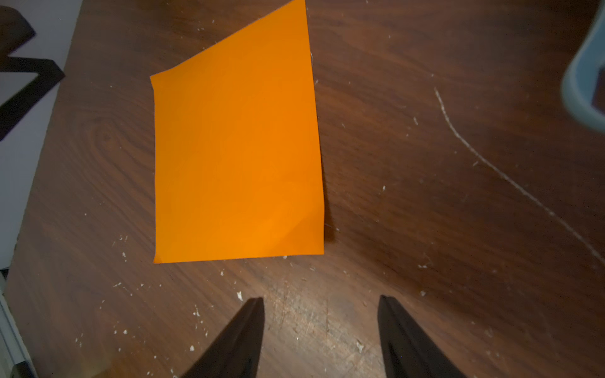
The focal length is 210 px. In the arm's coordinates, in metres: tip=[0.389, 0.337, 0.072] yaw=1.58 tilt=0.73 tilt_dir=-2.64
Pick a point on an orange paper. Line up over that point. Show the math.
Orange paper: at (240, 191)
Where the gripper would land: (342, 283)
Gap right in the image ≈ -0.088 m
Gap up in the image ≈ 0.063 m
Image right, in the arm's axes = (cos(yaw), sin(yaw)) = (cos(1.58), sin(1.58)) = (-0.009, 1.000)
Image up, in the arm's axes = (-sin(yaw), cos(yaw)) = (-1.000, -0.009)
Move = gap right × image right + gap up × image up = -0.088 × (-0.009, 1.000) + 0.063 × (-1.000, -0.009) = (-0.062, -0.089) m
Goal = tip + move = (0.389, 0.337) + (-0.062, -0.089) = (0.327, 0.248) m
Length of the move = √((-0.062)² + (-0.089)²) = 0.108 m
Lined up before the move (within 0.02 m)? 0.108 ≥ 0.02, so no
